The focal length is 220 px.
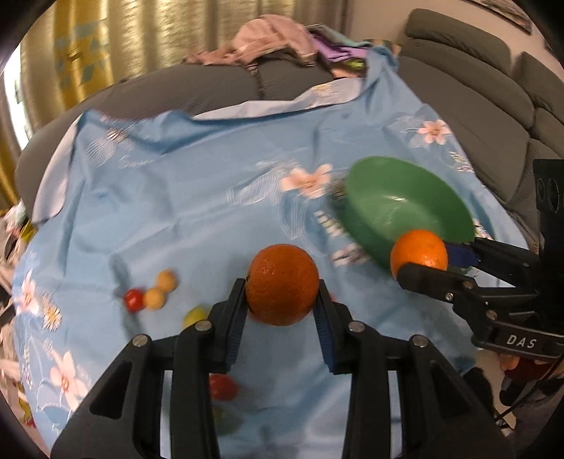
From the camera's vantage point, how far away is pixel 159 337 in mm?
194

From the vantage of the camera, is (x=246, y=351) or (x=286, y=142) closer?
(x=246, y=351)

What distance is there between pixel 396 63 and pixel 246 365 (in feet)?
3.163

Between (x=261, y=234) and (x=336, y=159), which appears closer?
(x=261, y=234)

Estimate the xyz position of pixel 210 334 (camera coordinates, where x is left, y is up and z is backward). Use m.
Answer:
(0.027, -0.039, -0.071)

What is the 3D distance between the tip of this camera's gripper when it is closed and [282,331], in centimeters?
11.0

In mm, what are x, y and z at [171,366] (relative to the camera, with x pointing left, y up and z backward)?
(42, -52, -62)

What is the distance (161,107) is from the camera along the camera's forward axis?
1.287ft

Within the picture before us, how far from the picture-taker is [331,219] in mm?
276

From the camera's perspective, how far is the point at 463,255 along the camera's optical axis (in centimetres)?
12.6

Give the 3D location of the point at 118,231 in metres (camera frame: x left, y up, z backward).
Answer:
(0.253, -0.001, -0.263)

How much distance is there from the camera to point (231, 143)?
0.465 m

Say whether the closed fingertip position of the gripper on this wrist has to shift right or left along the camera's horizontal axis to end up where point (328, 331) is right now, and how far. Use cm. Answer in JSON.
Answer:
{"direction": "right", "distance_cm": 1.8}

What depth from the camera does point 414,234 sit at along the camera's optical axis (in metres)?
0.127

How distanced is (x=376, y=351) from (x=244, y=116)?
575 mm

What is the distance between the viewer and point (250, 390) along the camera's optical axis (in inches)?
6.65

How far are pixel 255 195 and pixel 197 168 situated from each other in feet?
0.525

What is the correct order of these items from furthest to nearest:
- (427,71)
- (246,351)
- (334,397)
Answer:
(427,71)
(246,351)
(334,397)

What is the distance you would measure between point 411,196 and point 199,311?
0.367 m

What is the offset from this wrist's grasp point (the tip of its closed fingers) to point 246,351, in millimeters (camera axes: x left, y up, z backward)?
(38, -90, -67)

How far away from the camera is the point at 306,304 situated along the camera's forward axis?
9.5 cm

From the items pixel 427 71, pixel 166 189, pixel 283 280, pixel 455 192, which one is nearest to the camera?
pixel 283 280

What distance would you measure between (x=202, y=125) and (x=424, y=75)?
853 millimetres

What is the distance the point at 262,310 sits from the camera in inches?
3.78

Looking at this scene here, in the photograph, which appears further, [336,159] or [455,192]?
[336,159]

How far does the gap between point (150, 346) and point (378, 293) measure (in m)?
0.219

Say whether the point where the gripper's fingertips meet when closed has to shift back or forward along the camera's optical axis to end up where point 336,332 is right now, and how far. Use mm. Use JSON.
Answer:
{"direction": "back", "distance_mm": 55}
